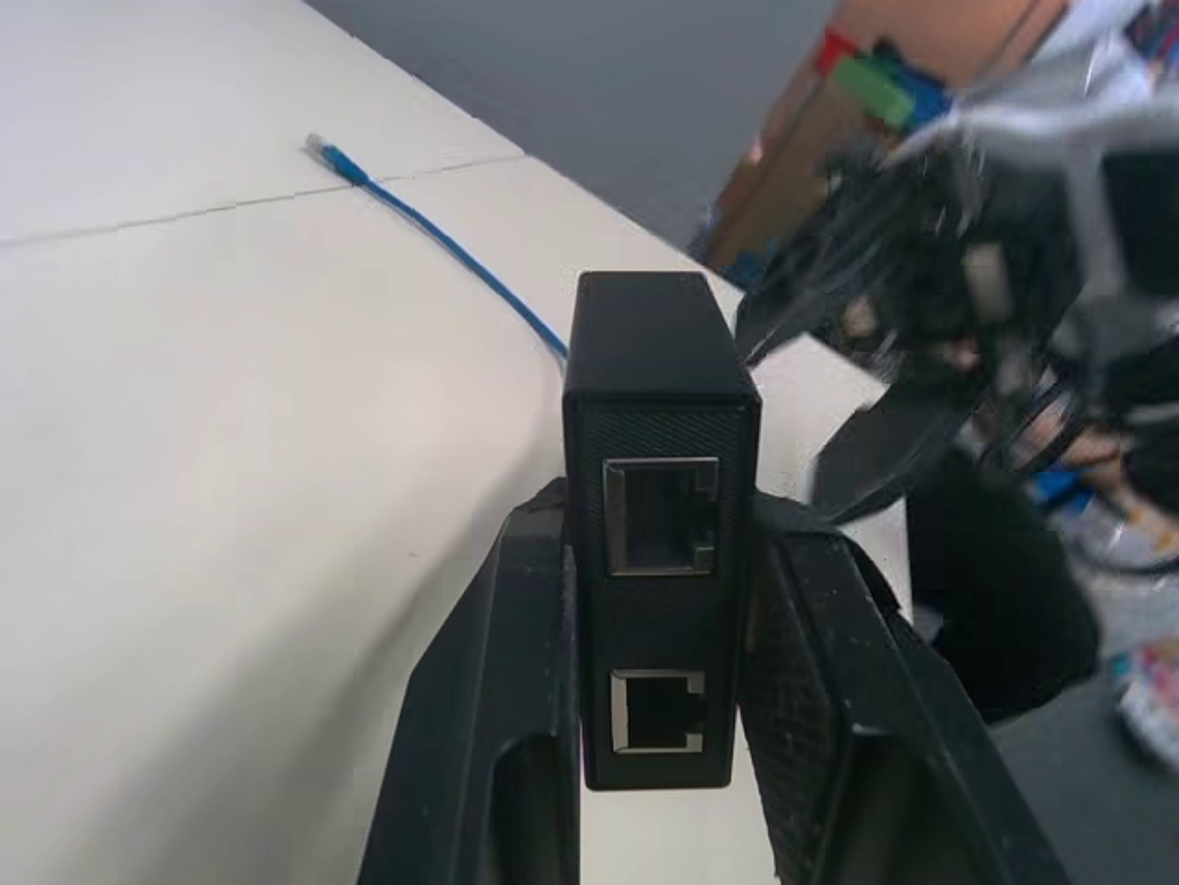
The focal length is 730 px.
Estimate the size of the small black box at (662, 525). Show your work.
Actual size ≈ 7.2 cm
Edge pixels: (662, 273), (662, 786)
Size in pixels = 786 − 273 = 513 px
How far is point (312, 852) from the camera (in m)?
0.158
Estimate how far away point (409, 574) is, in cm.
22.8
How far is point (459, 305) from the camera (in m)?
0.370
